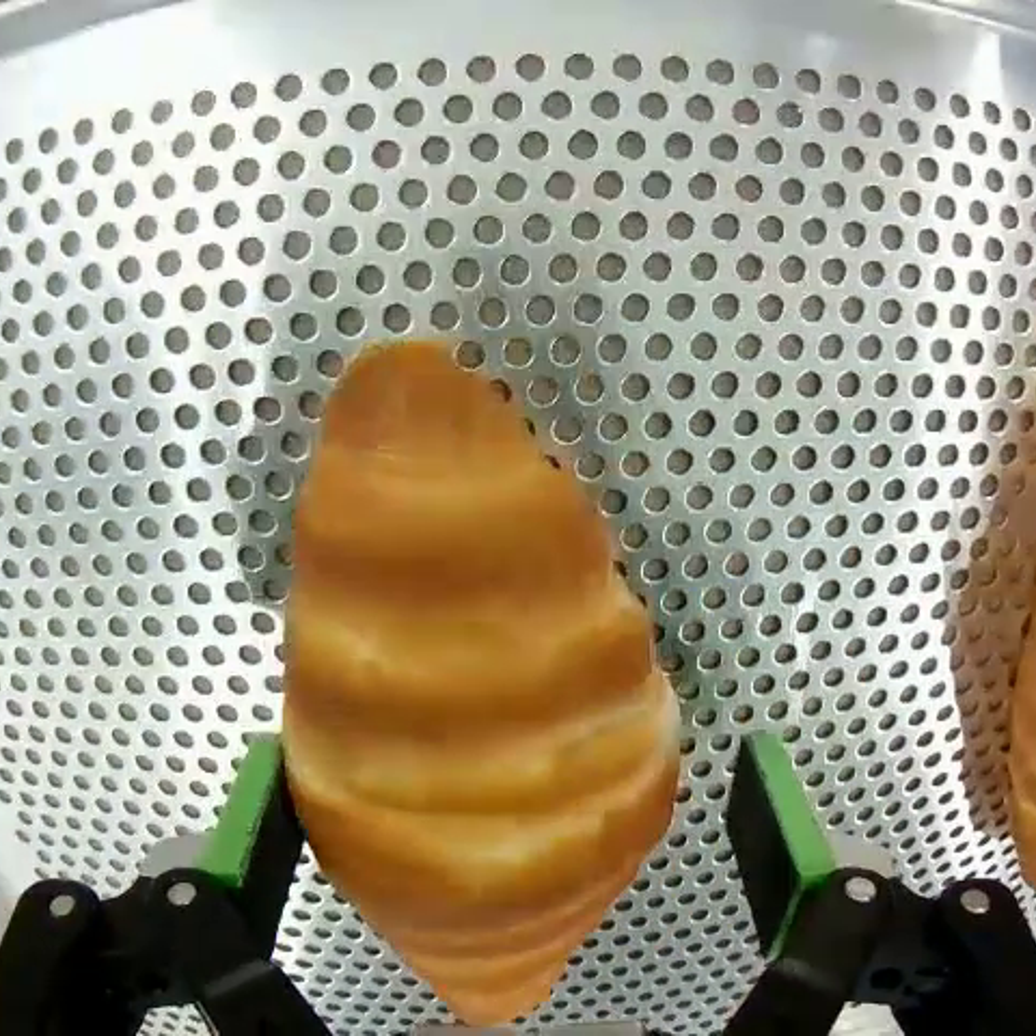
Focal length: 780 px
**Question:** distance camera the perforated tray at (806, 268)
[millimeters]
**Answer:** 127 millimeters

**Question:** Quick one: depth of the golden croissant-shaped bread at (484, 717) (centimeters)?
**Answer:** 11 centimeters

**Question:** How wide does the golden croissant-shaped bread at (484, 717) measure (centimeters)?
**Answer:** 6 centimeters

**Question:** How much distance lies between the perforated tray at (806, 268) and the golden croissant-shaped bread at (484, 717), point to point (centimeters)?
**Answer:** 9 centimeters

